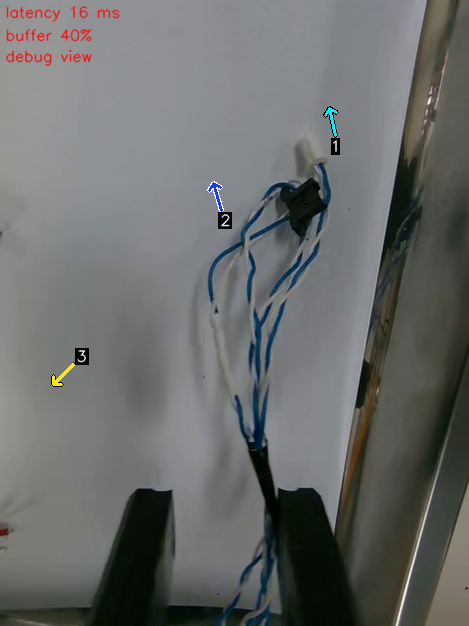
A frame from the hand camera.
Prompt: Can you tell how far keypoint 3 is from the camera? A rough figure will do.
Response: 12 cm

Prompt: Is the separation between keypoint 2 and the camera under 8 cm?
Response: no

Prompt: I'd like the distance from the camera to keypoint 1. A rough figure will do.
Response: 10 cm

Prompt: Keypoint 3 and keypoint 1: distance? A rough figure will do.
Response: 11 cm

